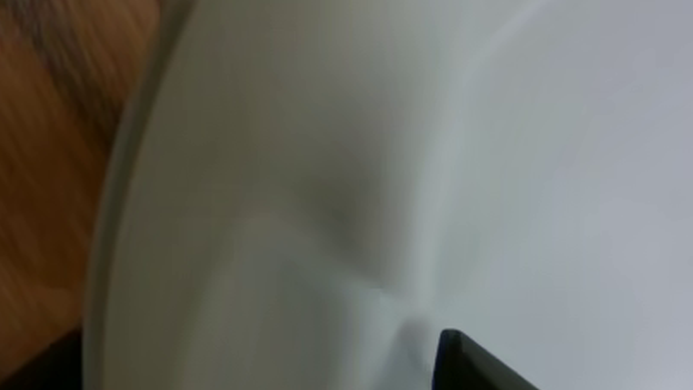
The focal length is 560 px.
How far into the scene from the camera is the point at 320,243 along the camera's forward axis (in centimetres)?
9.8

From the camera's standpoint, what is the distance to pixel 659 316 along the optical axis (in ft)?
0.392

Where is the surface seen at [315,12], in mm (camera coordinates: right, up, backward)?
(-5, 28, -85)

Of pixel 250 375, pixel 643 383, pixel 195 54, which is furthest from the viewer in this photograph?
pixel 643 383

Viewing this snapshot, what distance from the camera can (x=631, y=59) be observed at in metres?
0.099

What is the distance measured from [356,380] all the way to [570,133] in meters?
0.060

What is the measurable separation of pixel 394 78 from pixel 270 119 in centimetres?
2.1

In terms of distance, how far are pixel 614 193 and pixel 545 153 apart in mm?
16

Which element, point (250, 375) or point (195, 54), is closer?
point (195, 54)

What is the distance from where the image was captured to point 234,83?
8.7cm

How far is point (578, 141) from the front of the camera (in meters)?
0.103

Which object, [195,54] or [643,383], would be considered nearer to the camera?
[195,54]

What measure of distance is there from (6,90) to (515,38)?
3.34 inches

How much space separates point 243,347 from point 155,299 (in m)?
0.018

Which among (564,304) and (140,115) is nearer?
(140,115)

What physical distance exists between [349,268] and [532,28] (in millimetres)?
50

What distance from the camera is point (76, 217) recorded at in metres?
0.096

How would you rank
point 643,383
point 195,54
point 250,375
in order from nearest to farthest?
point 195,54
point 250,375
point 643,383

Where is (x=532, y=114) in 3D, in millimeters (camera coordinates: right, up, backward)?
(31, 14, -99)

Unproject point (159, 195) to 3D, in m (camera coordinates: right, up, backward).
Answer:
(-0.032, 0.000, -0.091)

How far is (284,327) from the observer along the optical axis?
103 mm

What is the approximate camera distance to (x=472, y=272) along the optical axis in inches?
4.23

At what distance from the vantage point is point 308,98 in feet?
0.293
